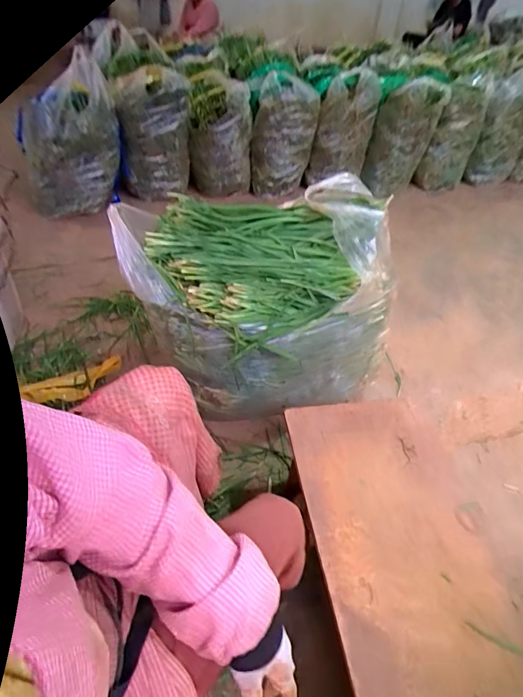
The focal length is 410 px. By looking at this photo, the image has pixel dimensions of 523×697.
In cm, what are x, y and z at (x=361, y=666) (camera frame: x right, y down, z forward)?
(12.5, 39.7, 50.9)

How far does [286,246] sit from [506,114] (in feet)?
5.71

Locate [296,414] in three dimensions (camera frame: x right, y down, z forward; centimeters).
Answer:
(6.7, 12.7, 78.9)

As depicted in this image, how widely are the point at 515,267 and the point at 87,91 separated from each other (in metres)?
1.80

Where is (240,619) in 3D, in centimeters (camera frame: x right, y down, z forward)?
(-2.0, 26.2, 39.4)

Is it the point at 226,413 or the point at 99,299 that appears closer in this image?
the point at 226,413

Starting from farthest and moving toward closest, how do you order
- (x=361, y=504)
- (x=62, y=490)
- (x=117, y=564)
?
(x=361, y=504)
(x=117, y=564)
(x=62, y=490)

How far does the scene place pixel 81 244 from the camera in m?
1.62

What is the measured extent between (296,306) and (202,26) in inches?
84.33

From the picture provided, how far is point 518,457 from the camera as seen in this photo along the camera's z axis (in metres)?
1.05

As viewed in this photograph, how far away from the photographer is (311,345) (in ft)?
2.81

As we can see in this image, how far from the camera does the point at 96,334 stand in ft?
4.14

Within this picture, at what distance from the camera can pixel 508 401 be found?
1.18 meters

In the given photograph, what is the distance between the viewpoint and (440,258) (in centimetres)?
166.0

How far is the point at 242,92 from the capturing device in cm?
165.3

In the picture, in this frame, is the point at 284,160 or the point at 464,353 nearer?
the point at 464,353

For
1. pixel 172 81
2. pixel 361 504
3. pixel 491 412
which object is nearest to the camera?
pixel 361 504

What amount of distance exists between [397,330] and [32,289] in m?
1.25

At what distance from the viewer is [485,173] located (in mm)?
2070

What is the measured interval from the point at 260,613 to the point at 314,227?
0.68 m

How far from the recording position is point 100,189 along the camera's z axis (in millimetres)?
1712

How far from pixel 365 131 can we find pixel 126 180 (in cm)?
108.7

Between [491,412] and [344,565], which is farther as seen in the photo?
[491,412]
